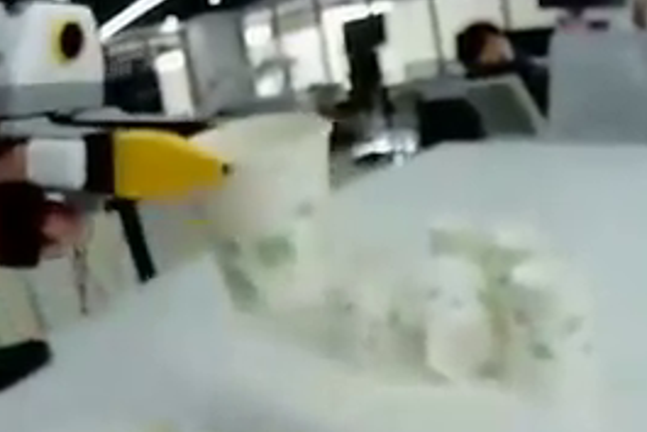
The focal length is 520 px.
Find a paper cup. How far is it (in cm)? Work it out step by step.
Pixel: (264, 208)
Edges: (208, 222), (321, 206)
Apparent size = √((321 − 208)² + (222 − 206)²) = 114 px
Actual size ≈ 5.1 cm
Depth = focal length × actual size / apparent size = 520 × 5.1 / 114 = 23.3 cm
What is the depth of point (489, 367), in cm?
37.5
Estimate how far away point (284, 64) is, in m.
5.461
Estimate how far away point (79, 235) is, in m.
0.275
